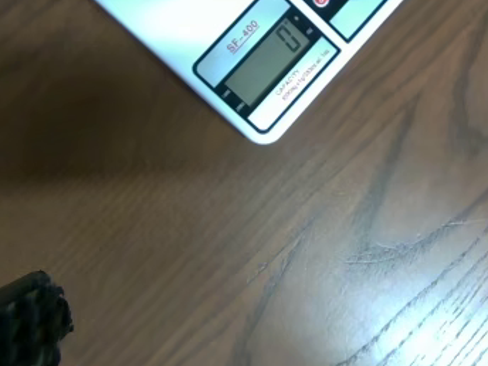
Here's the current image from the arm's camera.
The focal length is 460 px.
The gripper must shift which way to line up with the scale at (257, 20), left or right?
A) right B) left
B
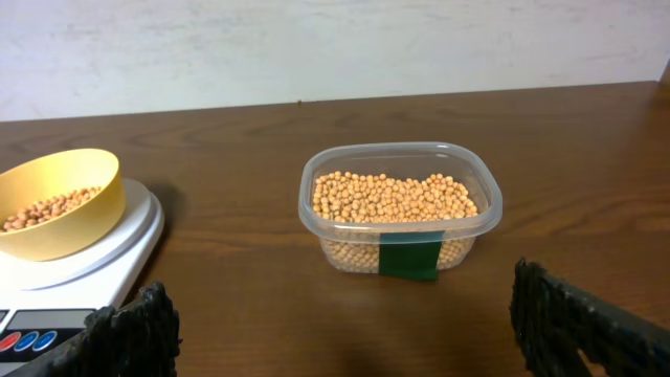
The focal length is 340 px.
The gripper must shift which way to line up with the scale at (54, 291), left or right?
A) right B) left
B
